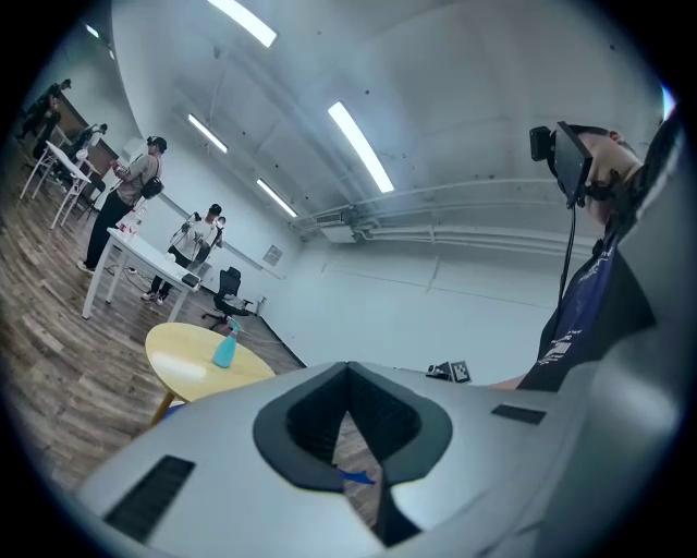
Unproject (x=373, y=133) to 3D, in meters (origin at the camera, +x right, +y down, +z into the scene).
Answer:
(0.415, -2.451, 2.236)

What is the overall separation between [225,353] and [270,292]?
554.7 centimetres

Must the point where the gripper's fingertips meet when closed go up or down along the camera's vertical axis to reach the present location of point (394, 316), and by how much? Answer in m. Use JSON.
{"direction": "down", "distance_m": 0.612}

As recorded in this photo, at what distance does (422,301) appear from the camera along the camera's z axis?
2.54 meters

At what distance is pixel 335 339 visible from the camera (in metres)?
3.10

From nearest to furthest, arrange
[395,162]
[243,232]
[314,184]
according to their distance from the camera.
[395,162] → [314,184] → [243,232]

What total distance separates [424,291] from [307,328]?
8.779 feet

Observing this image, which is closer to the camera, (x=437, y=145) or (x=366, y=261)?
(x=437, y=145)

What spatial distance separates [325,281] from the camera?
425.5 centimetres

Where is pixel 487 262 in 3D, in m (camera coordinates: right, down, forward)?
(2.256, -0.252, 2.191)

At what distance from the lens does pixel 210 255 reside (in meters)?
4.12

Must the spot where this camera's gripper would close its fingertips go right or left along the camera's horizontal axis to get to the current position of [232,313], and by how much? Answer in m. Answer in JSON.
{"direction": "left", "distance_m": 2.159}

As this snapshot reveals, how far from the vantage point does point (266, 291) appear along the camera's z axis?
5505 mm

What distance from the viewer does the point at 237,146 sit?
2943 mm

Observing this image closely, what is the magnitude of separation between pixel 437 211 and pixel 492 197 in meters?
1.11

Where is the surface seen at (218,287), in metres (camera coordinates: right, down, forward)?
(-4.120, 0.305, 4.386)

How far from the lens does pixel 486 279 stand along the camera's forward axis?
82.00 inches

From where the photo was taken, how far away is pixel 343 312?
3368 millimetres

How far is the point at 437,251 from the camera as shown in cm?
284.7

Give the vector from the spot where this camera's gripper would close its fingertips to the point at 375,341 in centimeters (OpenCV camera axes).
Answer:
(44.1, 103.0, 252.4)

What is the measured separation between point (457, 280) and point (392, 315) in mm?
1230

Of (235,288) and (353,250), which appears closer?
(235,288)

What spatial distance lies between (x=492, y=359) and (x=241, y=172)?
6.99 metres

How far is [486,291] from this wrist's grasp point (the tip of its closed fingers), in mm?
2782

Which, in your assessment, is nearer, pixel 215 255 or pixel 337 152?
pixel 337 152

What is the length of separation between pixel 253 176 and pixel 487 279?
20.807ft

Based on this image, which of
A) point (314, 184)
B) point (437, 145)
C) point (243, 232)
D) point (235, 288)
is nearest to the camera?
point (437, 145)
